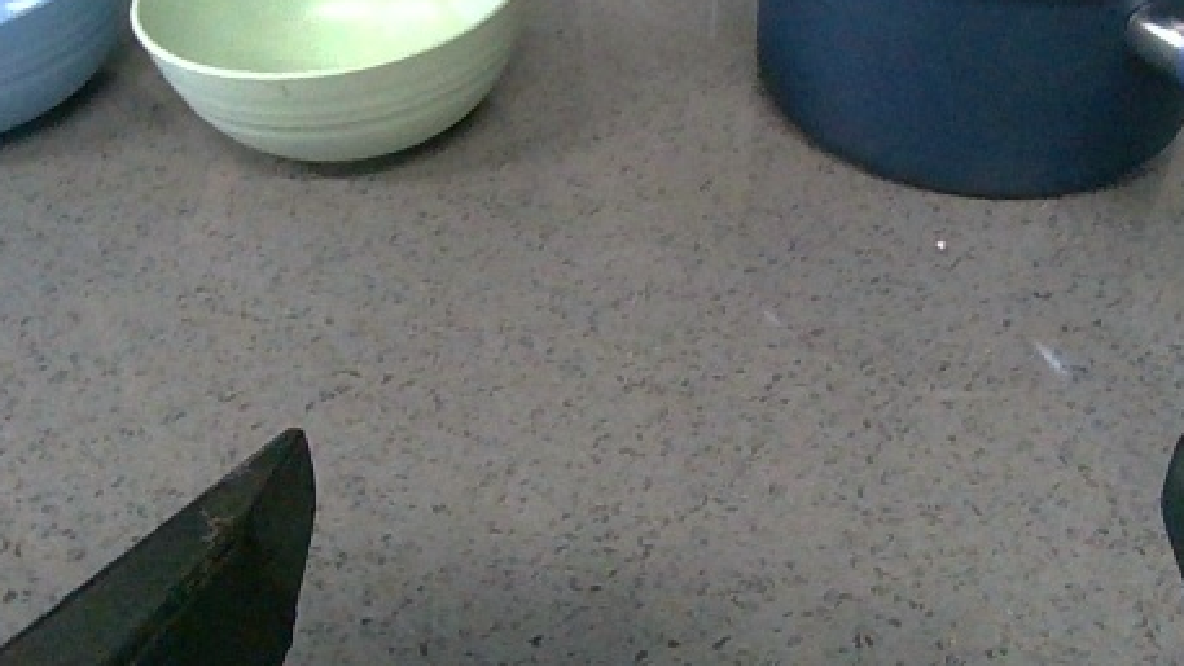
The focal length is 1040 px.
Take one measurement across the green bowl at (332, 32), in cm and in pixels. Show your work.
Actual size ~ 12.2 cm
Edges: (133, 27), (516, 27)
Size in the image = 516 - 133 = 383 px
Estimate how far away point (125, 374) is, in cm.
28.6
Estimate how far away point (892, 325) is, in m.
0.291
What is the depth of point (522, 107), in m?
0.382
